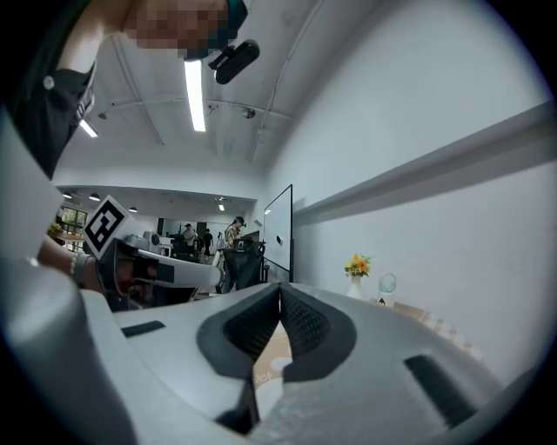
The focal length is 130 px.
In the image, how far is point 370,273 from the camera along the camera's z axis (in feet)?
2.372

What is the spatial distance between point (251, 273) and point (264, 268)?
764mm

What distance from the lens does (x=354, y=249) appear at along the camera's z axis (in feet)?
2.880

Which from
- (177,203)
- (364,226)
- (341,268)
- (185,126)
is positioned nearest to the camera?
(364,226)

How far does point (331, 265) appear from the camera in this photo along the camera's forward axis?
111.0cm

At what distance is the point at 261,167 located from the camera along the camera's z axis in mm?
3447

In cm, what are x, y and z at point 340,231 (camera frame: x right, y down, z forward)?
(50.8, 10.2, 103.3)

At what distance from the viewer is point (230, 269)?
67.35 inches

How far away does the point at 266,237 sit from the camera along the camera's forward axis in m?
2.201

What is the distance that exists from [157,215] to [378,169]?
569.0 cm

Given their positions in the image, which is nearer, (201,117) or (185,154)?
(201,117)

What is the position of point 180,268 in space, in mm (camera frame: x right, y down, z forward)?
(-101, 50, 110)

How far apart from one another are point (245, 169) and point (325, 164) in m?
2.724

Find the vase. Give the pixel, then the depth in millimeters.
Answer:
[356,288], 570 millimeters

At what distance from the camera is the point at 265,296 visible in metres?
0.085

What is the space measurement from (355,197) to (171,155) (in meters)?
4.091

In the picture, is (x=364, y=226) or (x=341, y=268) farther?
(x=341, y=268)

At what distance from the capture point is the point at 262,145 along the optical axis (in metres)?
2.597
